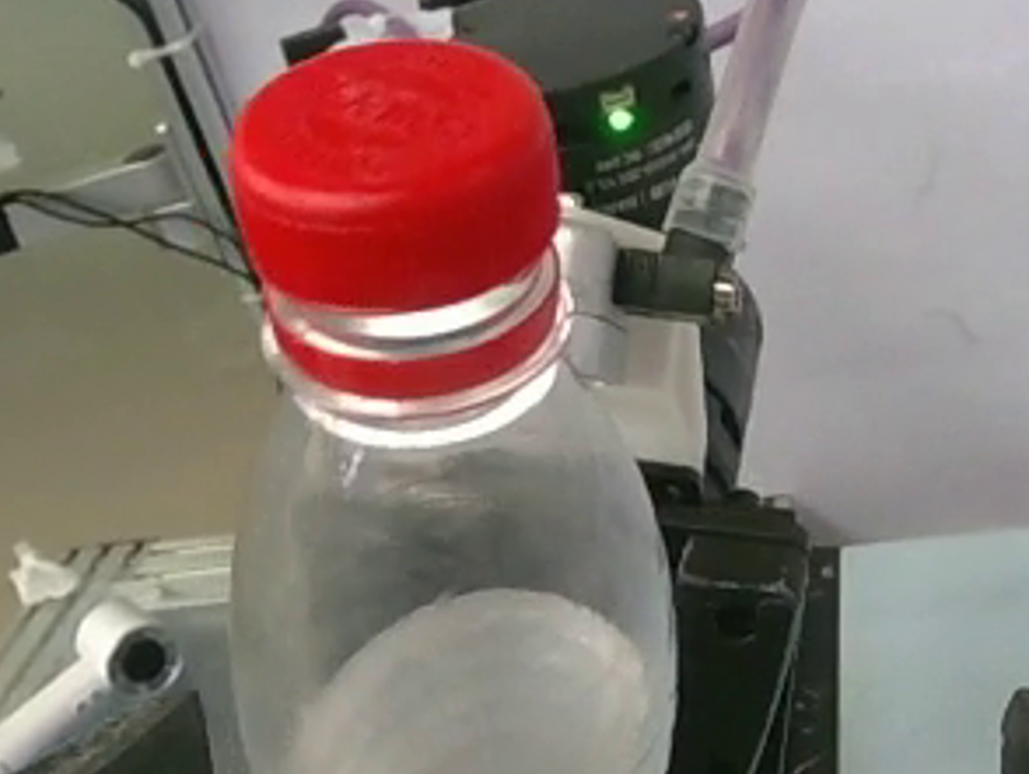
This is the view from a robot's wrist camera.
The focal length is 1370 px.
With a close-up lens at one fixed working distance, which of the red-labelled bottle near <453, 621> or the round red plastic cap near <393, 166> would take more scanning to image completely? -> the red-labelled bottle
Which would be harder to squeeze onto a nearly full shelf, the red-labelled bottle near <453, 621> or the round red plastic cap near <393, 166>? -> the red-labelled bottle
